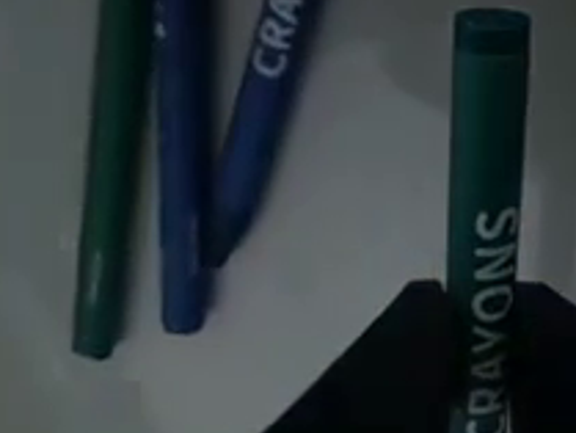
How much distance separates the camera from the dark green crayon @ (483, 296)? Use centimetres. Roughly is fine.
9 centimetres.

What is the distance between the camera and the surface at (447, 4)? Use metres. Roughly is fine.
0.13 metres.

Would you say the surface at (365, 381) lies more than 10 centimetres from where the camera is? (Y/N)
N.

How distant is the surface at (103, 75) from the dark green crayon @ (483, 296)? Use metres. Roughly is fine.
0.08 metres.

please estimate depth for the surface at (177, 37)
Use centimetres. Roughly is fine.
15 centimetres.

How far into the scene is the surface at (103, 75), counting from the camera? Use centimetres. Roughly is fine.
15 centimetres.

